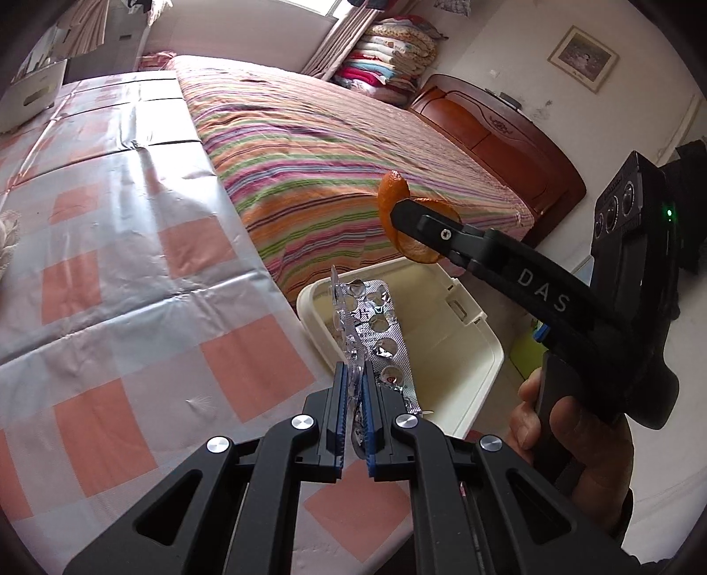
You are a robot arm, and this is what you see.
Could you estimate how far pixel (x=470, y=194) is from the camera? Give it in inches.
I'd estimate 30.8in.
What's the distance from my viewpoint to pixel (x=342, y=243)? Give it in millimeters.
Estimated at 376mm.
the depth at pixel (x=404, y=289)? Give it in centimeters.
I'd say 34.0cm.
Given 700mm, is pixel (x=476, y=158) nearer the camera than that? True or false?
False
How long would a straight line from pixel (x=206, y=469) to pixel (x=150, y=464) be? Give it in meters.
Looks like 0.084m.
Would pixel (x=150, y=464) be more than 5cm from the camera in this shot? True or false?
True
